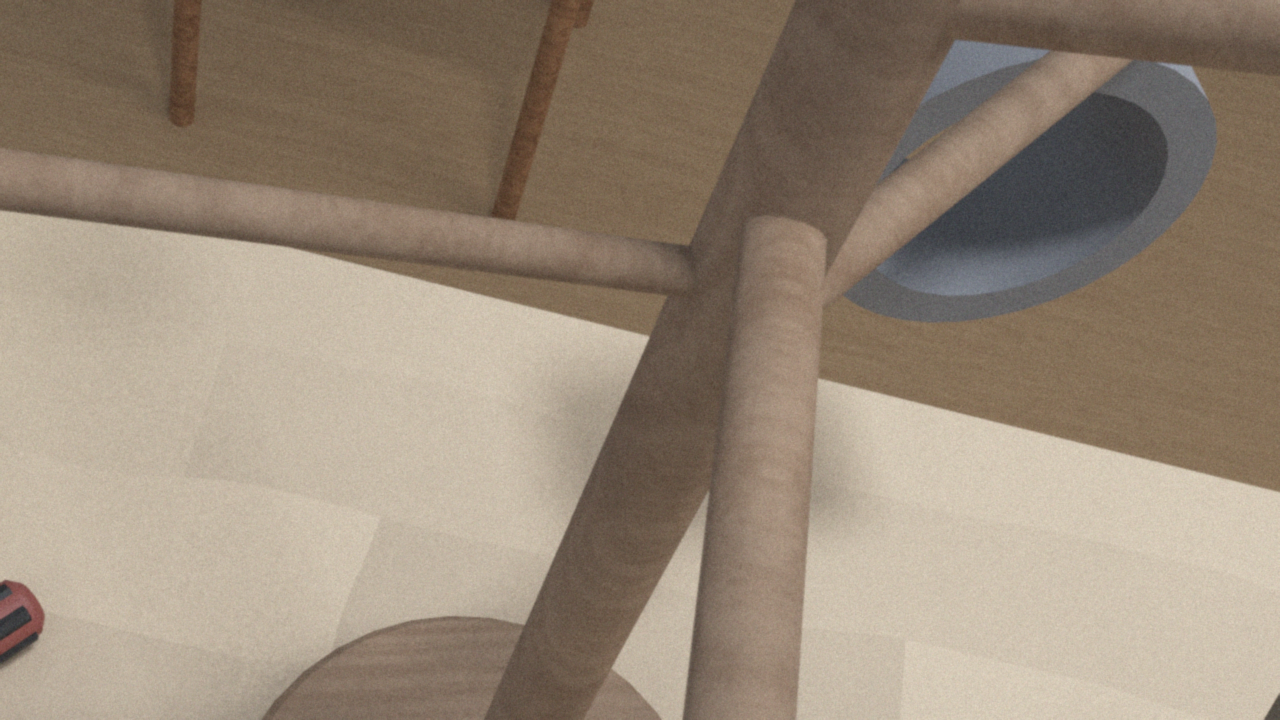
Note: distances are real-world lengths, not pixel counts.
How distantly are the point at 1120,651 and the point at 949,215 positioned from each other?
220 millimetres

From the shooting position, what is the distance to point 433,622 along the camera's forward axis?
0.514 m

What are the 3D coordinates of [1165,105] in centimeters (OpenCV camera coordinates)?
(12.2, -5.9, 38.4)

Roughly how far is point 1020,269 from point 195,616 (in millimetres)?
270

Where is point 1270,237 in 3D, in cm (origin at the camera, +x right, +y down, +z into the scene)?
(85.3, -16.6, 223.7)

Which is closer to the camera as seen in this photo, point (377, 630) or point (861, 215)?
point (861, 215)

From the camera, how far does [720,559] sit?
0.678 ft

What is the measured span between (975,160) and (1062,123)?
13.9 cm

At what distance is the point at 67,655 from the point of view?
493 mm

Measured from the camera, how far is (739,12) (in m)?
2.230

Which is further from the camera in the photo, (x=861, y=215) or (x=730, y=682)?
(x=861, y=215)

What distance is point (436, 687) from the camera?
1.647 feet

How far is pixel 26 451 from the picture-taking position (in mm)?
529

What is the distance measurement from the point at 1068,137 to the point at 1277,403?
1.747 m

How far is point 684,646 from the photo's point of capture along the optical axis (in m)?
0.548

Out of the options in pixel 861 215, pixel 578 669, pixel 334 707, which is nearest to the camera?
pixel 861 215

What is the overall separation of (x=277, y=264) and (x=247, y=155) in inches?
51.98

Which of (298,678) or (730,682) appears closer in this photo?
(730,682)

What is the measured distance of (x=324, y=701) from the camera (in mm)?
490

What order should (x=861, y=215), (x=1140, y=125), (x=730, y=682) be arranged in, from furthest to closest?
(x=1140, y=125)
(x=861, y=215)
(x=730, y=682)

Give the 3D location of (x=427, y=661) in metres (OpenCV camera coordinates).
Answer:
(-0.065, 0.092, 0.506)

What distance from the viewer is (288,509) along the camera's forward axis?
541 millimetres

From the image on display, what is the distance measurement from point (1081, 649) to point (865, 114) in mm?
404
